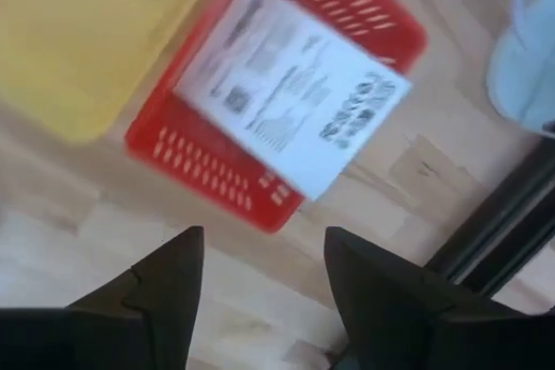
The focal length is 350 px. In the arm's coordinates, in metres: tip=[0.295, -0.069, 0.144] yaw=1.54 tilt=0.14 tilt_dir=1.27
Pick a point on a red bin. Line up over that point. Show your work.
Red bin: pixel (209, 160)
Going straight down, the gripper lands at: (224, 134)
Offset right in the image ≈ -0.009 m
Offset up in the image ≈ -0.017 m
Image right, in the arm's axes = (cos(yaw), sin(yaw)) = (cos(1.54), sin(1.54)) = (0.031, 1.000)
Image up, in the arm's axes = (-sin(yaw), cos(yaw)) = (-1.000, 0.031)
Move = offset right * image right + offset up * image up = -0.009 * (0.031, 1.000) + (-0.017) * (-1.000, 0.031) = (0.017, -0.010) m
Target = tip + move = (0.295, -0.069) + (0.017, -0.010) = (0.312, -0.079) m
Distance to move = sqrt(0.017^2 + (-0.010)^2) = 0.01972 m
Lined up before moving (within 0.02 m)? 0.01972 < 0.02, so yes
